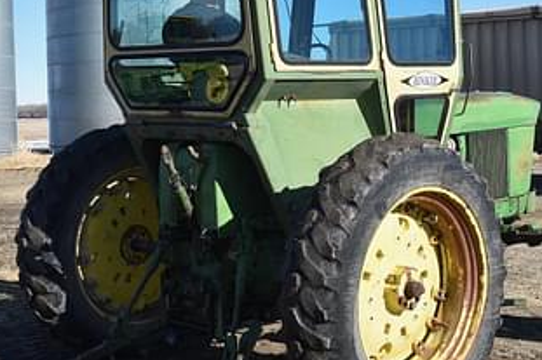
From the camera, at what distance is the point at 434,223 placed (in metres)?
5.32

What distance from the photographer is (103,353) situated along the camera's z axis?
19.3 ft

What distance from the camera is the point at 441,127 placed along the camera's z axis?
5980mm

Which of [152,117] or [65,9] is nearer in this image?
[152,117]

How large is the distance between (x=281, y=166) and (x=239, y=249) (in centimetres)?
55

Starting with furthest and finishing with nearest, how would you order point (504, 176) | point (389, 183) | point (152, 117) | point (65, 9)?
point (65, 9)
point (504, 176)
point (152, 117)
point (389, 183)

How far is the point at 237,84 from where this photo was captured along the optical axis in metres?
5.13

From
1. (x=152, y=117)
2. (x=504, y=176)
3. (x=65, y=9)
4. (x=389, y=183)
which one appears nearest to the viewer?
(x=389, y=183)

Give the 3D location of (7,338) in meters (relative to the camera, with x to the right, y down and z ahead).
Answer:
(-1.77, 1.07, 7.09)

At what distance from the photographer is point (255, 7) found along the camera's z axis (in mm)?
5003

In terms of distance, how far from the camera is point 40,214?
244 inches

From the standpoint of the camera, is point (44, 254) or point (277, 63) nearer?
point (277, 63)

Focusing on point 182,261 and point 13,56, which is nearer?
point 182,261

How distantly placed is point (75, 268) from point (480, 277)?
2.43 meters

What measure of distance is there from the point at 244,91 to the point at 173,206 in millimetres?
928

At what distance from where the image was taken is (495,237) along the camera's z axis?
5356 mm

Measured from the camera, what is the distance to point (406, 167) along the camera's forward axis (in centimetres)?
486

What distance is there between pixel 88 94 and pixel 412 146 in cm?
2286

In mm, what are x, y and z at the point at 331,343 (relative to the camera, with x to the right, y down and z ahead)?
(269, 720, 4580)

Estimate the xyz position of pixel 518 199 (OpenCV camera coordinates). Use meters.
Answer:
(1.71, 0.13, 7.16)

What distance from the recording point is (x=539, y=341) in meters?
6.97

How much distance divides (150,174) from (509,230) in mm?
2579

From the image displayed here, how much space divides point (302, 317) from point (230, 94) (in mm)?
1229
